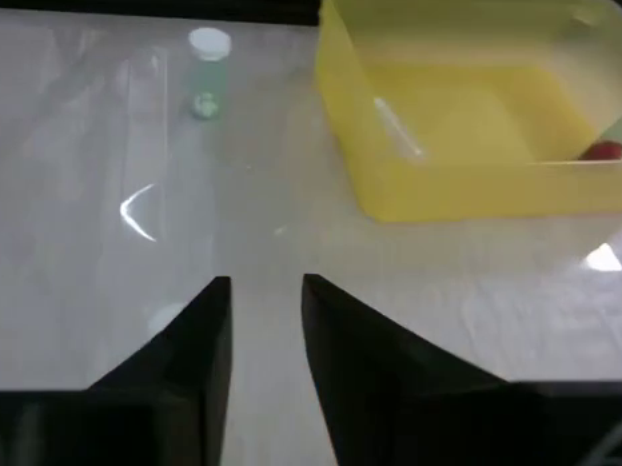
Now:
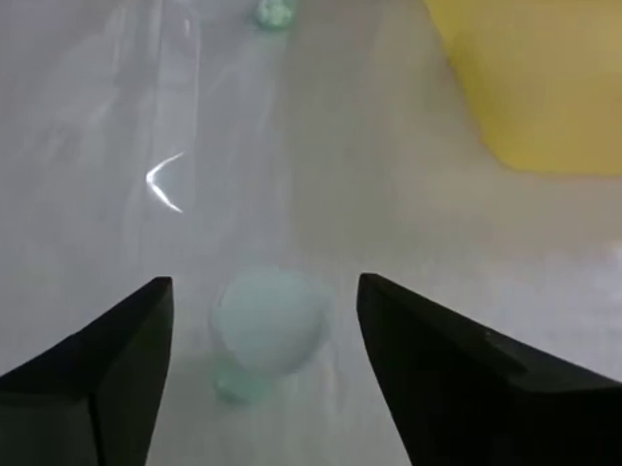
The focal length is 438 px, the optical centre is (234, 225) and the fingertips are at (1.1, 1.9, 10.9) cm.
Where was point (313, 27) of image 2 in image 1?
[234, 116]
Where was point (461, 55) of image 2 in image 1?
[347, 133]
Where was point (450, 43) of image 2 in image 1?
[339, 124]
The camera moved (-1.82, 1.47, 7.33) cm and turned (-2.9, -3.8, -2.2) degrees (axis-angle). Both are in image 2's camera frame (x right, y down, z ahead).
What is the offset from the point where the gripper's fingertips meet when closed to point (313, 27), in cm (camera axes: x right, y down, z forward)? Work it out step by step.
Same point in image 1: (234, 116)
Lens distortion: small
Without the rotation = (234, 116) rotated by (2.9, 3.8, 2.2) degrees = (268, 92)
Parallax in y = 92 − 27 = 65 px
Pixels from centre = 92 − 225 = -133 px
Depth = (focal length × move down − pixels from centre × move ahead) ÷ parallax = (438 × 1.47 − (-133) × 7.33) ÷ 65 = (643.86 − (-974.89)) ÷ 65 = 1618.75 ÷ 65 = 24.9 cm
Right of the camera = (x − centre x) × depth ÷ focal length = (313 − 234) × 24.9 ÷ 438 = 4.5 cm
Down from the camera = (y − centre y) × depth ÷ focal length = (27 − 225) × 24.9 ÷ 438 = -11.3 cm
From the fingertips = (right, down, depth) − fingertips = (4.5, -11.3, 24.9) − (1.1, 1.9, 10.9) = (3.4, -13.2, 14.0) cm
Is that point where the fingertips would close? no
